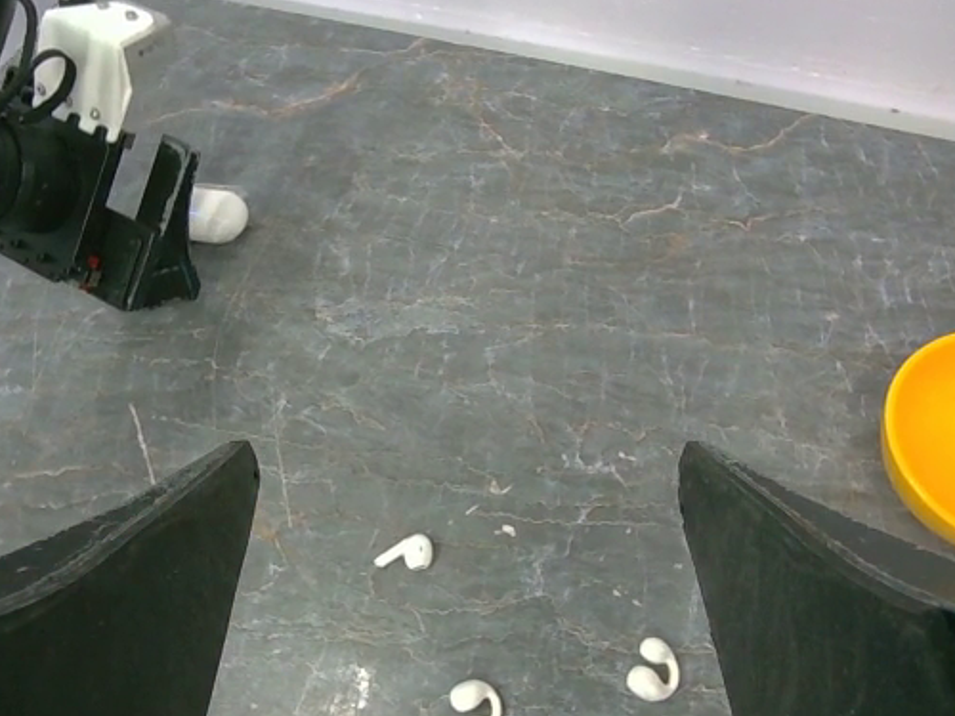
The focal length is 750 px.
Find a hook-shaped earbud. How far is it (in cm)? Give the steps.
Location: (646, 684)
Opposite edges: (644, 700), (667, 646)
Apparent span = √((667 − 644)² + (700 − 646)²) = 59 px
Real span ≈ 2.7 cm
Distance = focal length × real span ÷ apparent span = 750 × 2.7 ÷ 59 = 34.3 cm
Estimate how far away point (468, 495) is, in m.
0.41
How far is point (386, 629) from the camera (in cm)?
38.3
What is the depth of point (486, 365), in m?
0.45
